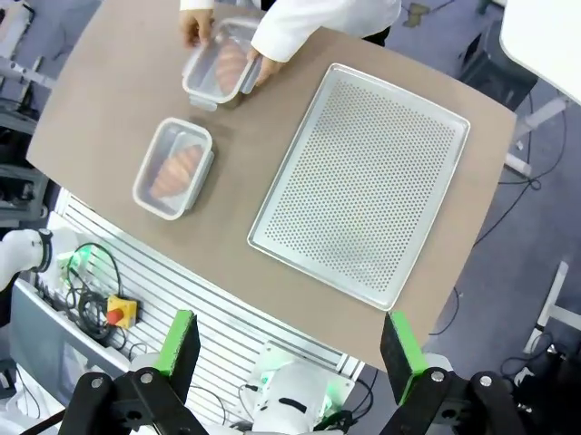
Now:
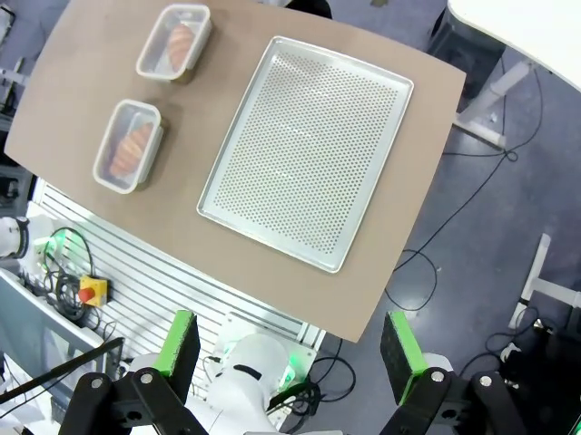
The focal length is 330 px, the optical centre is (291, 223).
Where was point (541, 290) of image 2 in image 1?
[556, 316]
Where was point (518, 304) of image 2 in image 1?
[534, 330]
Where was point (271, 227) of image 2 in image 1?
[325, 262]
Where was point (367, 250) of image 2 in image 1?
[418, 288]
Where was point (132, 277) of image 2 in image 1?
[164, 299]
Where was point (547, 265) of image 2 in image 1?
[564, 292]
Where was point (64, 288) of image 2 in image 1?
[87, 305]
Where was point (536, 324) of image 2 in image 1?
[549, 350]
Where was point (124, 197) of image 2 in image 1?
[169, 223]
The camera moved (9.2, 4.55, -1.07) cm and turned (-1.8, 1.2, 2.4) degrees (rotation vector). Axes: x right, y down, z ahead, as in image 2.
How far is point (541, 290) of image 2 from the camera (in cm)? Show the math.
Match in image 1: (556, 316)
Lens distortion: too large to triangulate
Estimated depth ≈ 120.6 cm
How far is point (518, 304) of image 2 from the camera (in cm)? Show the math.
Match in image 1: (534, 330)
Lens distortion: too large to triangulate
Estimated depth ≈ 134.1 cm
